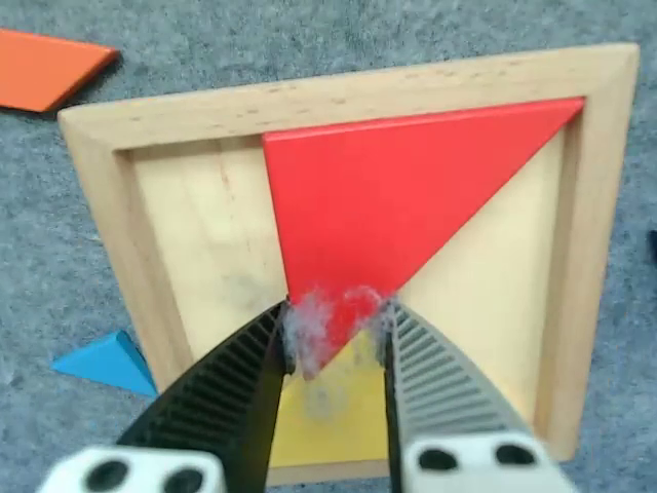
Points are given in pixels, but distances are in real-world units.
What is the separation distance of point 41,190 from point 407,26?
0.504 ft

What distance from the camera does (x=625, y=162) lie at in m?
0.181

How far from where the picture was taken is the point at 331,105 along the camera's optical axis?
0.121m

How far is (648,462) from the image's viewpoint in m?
0.222

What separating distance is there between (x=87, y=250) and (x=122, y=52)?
3.11 inches

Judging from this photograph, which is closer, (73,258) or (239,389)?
(239,389)

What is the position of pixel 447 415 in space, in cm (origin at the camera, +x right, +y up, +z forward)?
(2.2, -3.1, 8.7)

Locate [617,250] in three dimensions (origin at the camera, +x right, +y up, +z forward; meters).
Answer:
(0.118, -0.002, 0.191)

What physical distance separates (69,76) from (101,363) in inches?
4.52

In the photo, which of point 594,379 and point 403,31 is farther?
point 594,379

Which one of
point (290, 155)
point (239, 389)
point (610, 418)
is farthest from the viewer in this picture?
point (610, 418)

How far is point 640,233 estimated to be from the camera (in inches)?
7.42

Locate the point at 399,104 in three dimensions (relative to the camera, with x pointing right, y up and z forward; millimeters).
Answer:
(19, 37, 120)

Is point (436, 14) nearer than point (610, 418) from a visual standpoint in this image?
Yes

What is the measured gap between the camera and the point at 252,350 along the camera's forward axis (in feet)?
0.354

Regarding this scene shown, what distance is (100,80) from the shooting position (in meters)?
0.173

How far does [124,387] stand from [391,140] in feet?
0.525

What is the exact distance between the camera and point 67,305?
7.83 inches

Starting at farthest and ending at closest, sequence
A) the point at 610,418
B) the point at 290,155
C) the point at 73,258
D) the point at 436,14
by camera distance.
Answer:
1. the point at 610,418
2. the point at 73,258
3. the point at 436,14
4. the point at 290,155

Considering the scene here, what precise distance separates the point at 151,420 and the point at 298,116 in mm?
79

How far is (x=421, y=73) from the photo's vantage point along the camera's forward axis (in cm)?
11.7

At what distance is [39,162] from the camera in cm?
18.1

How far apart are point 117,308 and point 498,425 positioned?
16.8 centimetres
